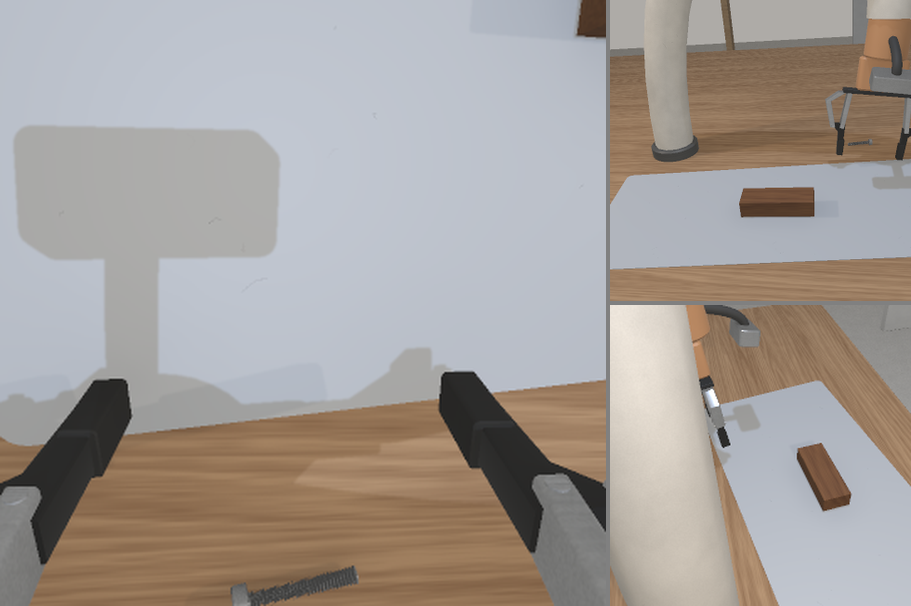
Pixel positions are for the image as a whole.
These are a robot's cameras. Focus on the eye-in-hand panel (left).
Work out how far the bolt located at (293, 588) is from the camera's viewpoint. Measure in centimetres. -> 17.6 centimeters
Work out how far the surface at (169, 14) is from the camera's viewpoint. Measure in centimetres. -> 13.6 centimeters
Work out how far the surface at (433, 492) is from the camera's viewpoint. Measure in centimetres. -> 18.6 centimeters
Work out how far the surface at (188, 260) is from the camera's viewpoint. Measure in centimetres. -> 15.1 centimeters
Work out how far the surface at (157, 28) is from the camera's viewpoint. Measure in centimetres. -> 13.6 centimeters
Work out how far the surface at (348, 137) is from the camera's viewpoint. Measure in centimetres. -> 15.2 centimeters
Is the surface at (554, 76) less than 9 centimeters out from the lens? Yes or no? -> no
